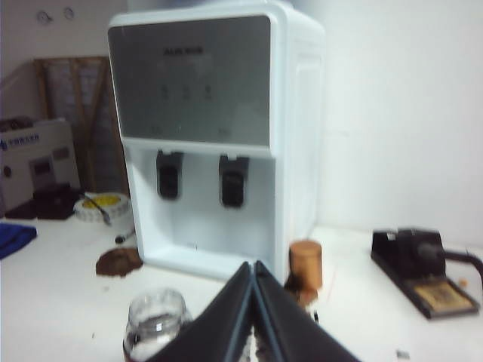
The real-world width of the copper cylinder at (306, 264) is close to 4cm.
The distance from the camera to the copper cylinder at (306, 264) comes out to 49cm.
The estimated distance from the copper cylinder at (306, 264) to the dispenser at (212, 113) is 25cm.
